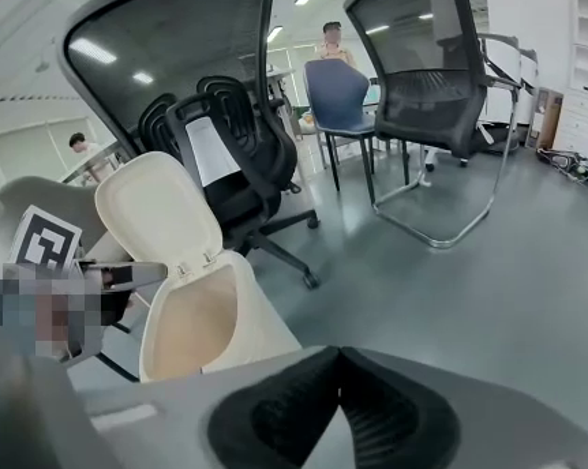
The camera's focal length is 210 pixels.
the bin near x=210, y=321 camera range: 0.46 m
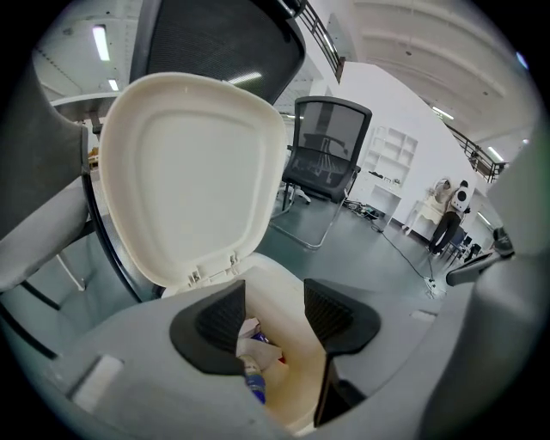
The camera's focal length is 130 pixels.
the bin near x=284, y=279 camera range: 0.22 m
